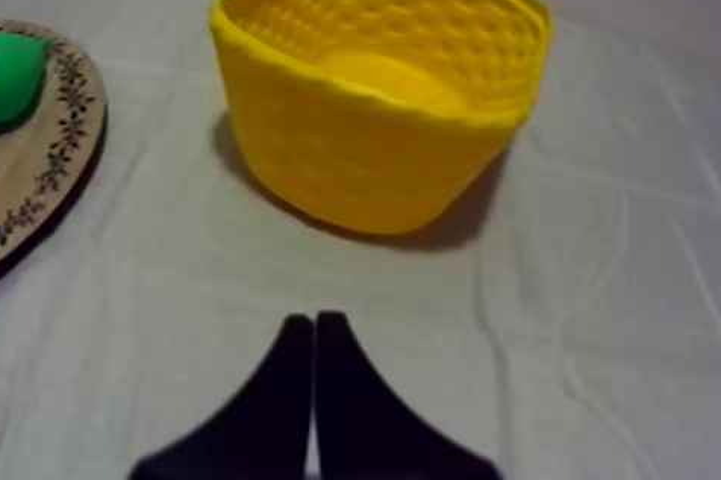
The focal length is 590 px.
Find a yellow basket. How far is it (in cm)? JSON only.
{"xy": [382, 41], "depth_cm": 45.7}
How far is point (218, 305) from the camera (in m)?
0.30
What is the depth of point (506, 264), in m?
0.35
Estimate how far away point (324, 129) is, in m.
0.29
